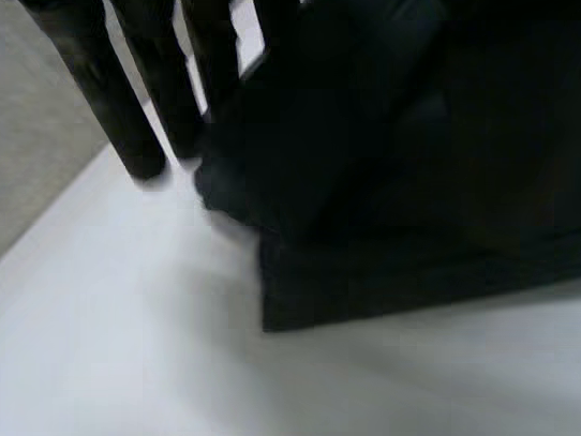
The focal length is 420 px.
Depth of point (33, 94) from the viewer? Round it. 51 cm.
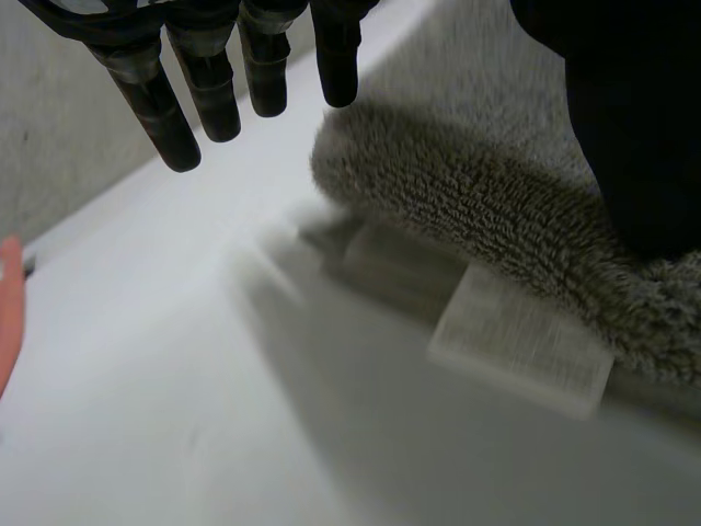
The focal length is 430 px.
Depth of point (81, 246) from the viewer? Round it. 41 cm.
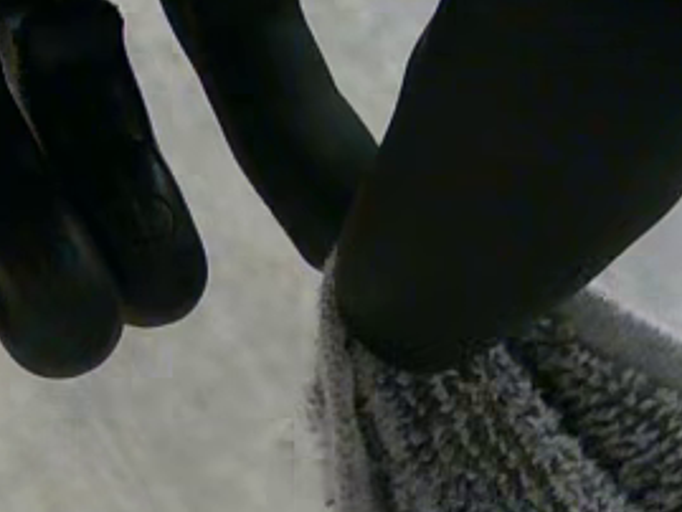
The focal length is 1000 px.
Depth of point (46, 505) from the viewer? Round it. 64 cm.
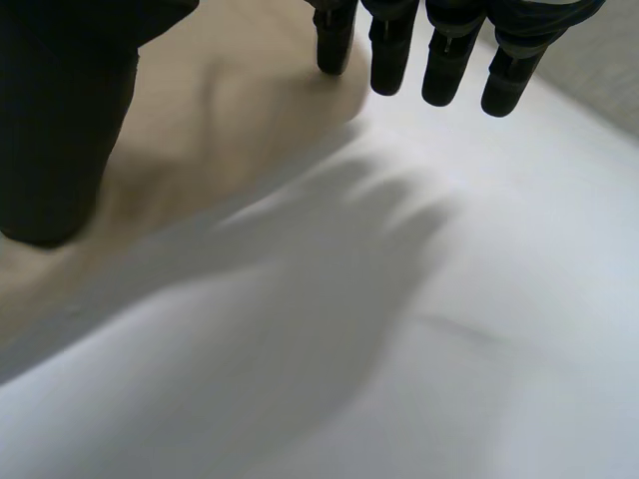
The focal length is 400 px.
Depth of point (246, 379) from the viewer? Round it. 12 cm.
